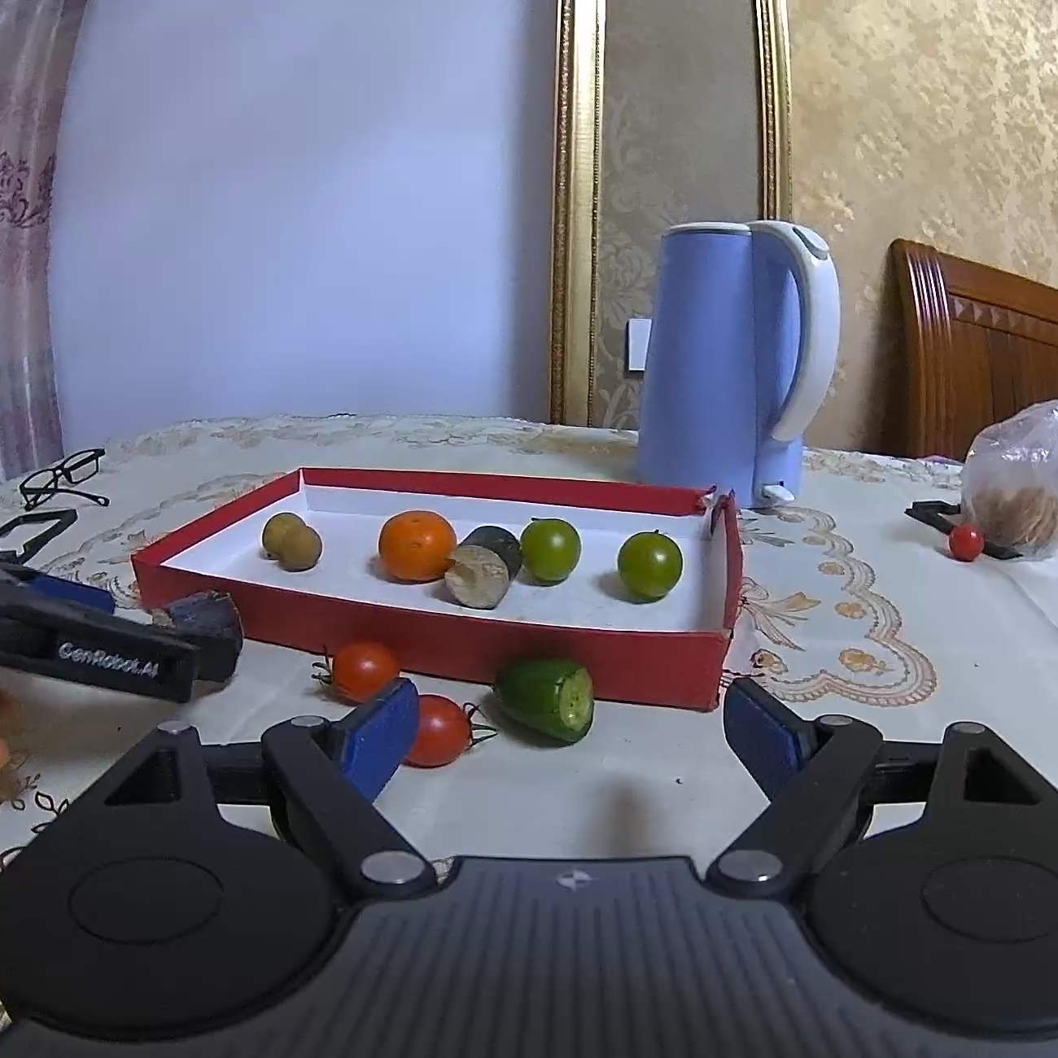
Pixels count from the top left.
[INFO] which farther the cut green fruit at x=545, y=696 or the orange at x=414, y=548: The orange.
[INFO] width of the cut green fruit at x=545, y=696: 1.4 inches.
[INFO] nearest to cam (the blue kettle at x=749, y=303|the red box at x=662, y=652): The red box.
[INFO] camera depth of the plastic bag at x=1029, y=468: 13.5 inches.
